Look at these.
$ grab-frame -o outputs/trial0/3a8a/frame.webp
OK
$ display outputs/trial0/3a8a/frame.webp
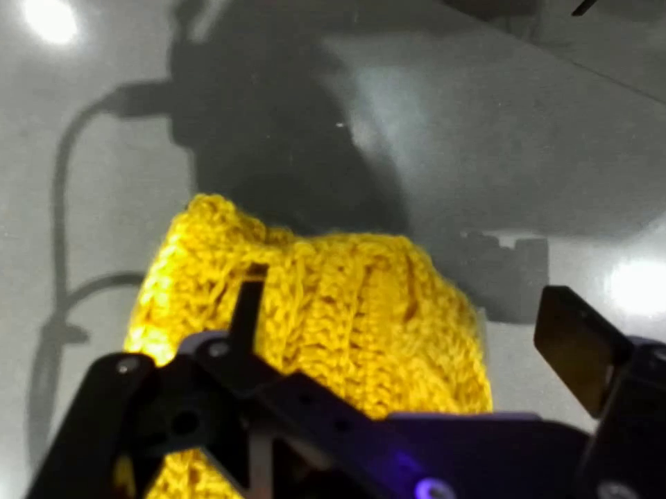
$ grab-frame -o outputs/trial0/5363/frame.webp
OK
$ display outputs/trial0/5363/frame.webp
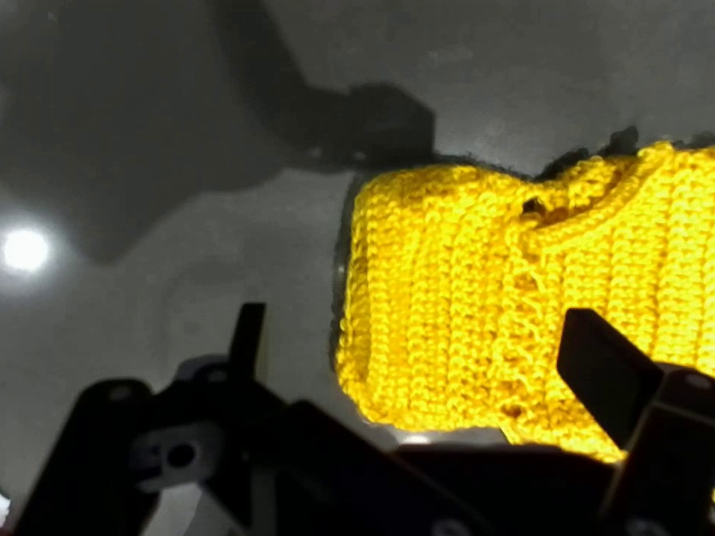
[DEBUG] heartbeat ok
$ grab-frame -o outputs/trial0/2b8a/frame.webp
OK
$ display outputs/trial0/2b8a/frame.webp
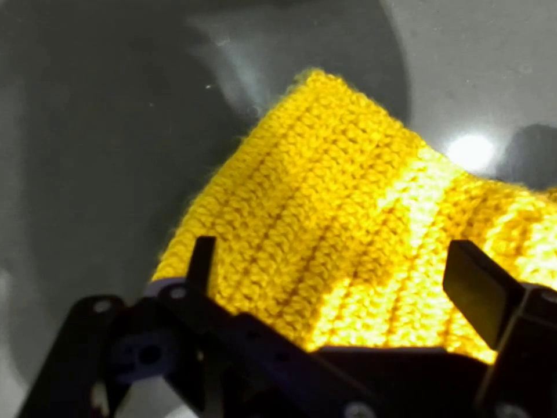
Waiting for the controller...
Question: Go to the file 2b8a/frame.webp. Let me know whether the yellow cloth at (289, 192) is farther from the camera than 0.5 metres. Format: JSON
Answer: {"value": false}

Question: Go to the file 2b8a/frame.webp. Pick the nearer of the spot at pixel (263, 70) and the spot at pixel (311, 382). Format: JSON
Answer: {"value": "spot at pixel (311, 382)"}

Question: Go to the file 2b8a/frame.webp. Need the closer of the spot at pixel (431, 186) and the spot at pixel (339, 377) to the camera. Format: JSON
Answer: {"value": "spot at pixel (339, 377)"}

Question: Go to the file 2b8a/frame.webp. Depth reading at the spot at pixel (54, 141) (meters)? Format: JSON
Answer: {"value_m": 0.222}

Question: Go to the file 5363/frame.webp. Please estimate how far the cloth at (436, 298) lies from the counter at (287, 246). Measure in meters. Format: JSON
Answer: {"value_m": 0.084}

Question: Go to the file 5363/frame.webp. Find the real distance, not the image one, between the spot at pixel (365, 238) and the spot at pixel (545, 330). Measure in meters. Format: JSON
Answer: {"value_m": 0.103}

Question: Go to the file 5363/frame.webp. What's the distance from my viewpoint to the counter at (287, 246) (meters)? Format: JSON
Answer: {"value_m": 0.295}

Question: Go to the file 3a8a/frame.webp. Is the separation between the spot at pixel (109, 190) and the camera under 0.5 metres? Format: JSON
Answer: {"value": true}

